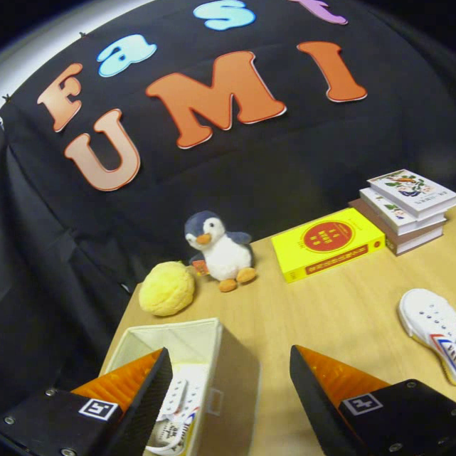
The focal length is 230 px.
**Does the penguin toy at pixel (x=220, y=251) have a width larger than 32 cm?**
No.

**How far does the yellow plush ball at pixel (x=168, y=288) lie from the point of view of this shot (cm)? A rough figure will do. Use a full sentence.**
The camera is separated from the yellow plush ball at pixel (x=168, y=288) by 56 cm.

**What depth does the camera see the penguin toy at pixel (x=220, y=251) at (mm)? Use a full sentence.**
The penguin toy at pixel (x=220, y=251) appears at a camera distance of 570 mm.

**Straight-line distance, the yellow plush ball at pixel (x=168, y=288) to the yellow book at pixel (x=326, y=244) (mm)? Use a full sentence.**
A string stretched from the yellow plush ball at pixel (x=168, y=288) to the yellow book at pixel (x=326, y=244) would measure 407 mm.

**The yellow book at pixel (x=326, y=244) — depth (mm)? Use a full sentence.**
The estimated depth of the yellow book at pixel (x=326, y=244) from the camera is 531 mm.

